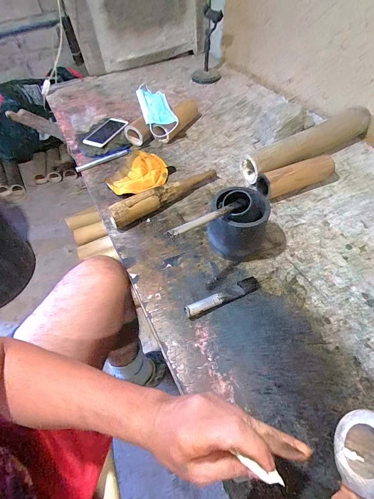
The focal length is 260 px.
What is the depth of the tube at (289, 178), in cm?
61.3
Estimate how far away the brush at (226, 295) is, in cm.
45.7
